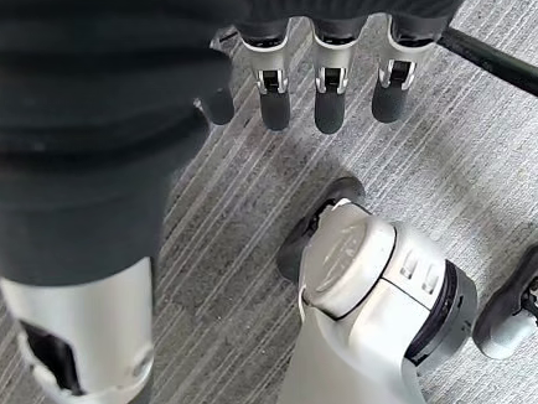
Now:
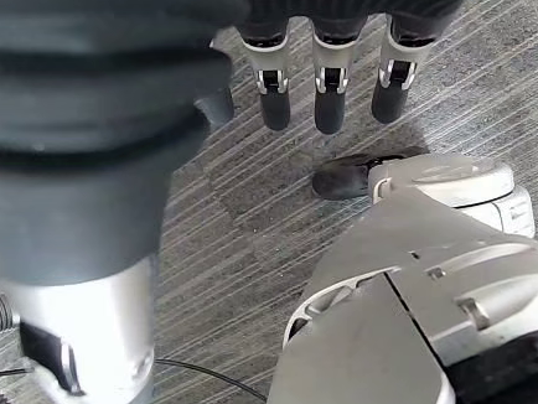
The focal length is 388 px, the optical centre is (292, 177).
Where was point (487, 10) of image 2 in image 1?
hidden
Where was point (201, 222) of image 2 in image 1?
[163, 330]
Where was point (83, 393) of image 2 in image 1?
on the gripper
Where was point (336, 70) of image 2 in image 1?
on the gripper
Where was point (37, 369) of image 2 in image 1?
on the gripper
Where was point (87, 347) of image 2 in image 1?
on the gripper
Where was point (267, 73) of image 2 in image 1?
on the gripper
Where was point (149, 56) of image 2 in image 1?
on the gripper
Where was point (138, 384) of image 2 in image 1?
on the gripper
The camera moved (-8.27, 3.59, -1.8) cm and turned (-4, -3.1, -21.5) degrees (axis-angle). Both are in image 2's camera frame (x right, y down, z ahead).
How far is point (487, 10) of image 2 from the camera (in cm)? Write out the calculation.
Match in image 1: hidden, so can't triangulate
Depth ≈ 51.7 cm
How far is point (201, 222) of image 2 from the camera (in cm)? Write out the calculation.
Match in image 1: (163, 330)
Lens distortion: small
With the camera's turn undone = (163, 330) rotated by (4, 3.1, 21.5) degrees = (148, 246)
Disparity in x = 148 - 201 = -53 px
Pixels from centre = 148 - 292 = -144 px
Depth = (focal length * move right - pixels from centre * move ahead) / disparity = (388 * (-8.27) - (-144) * (-1.8)) / (-53) = (-3208.76 - 259.2) / (-53) = -3467.96 / (-53) = 65.4 cm
